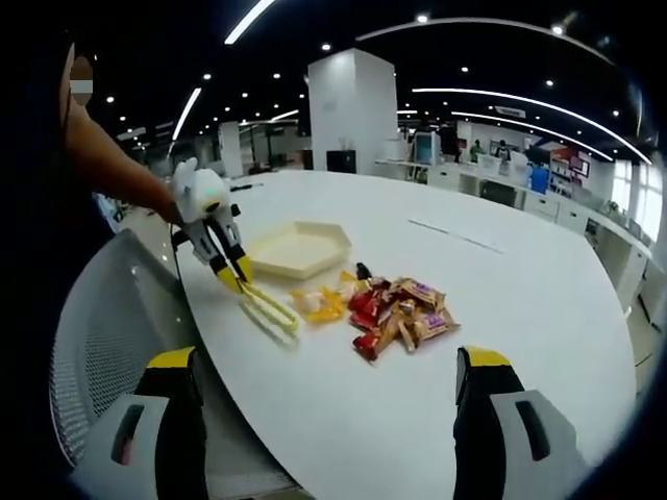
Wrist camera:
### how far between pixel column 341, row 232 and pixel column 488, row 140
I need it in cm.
around 705.1 cm

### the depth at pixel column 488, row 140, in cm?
around 457.1 cm

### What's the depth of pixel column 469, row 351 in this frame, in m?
around 0.085 m

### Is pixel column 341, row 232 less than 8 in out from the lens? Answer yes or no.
no

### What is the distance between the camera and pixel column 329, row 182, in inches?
around 46.8 in

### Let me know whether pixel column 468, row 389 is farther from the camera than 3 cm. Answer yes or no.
yes

